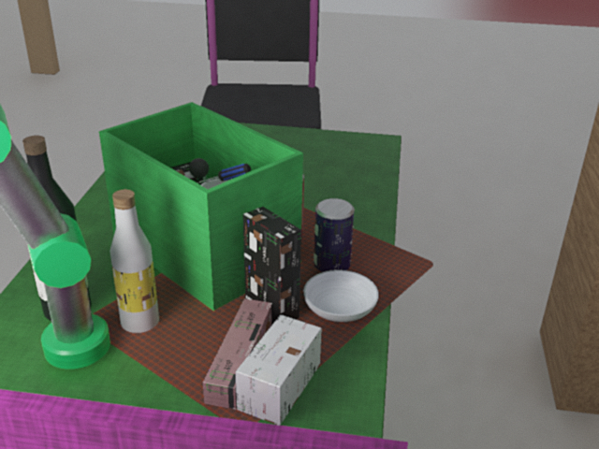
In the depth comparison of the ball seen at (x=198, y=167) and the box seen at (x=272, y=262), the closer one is the box.
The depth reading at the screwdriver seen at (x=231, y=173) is 114.3 cm.
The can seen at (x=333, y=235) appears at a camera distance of 118.3 cm.
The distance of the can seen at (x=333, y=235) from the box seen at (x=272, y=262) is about 16.5 cm.
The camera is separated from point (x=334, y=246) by 119.5 cm.
